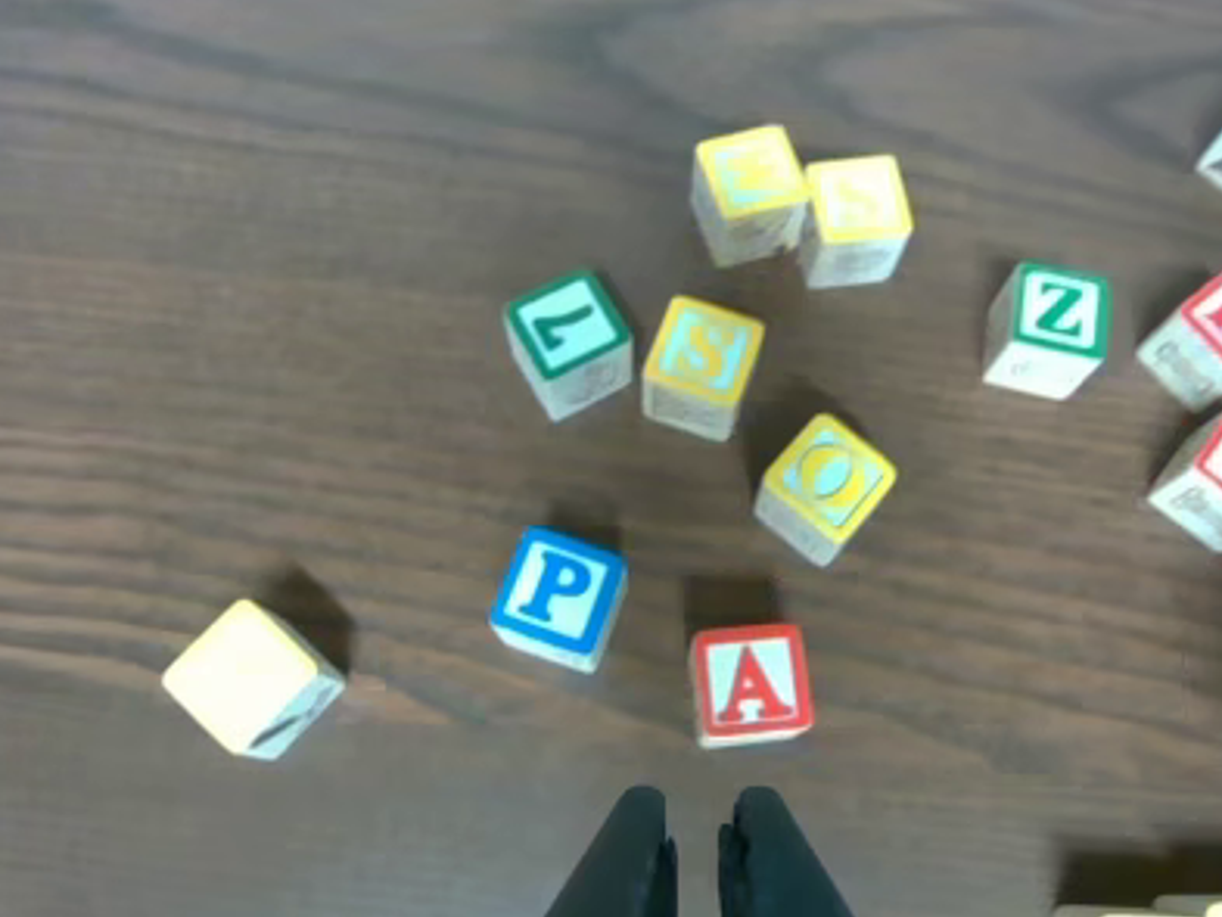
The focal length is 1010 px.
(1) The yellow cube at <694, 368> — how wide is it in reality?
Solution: Roughly 0.030 metres
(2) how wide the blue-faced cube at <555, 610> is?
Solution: Roughly 0.033 metres
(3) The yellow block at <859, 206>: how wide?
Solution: Roughly 0.030 metres
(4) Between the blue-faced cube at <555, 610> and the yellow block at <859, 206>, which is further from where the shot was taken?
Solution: The yellow block
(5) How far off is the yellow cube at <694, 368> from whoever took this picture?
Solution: Roughly 0.302 metres
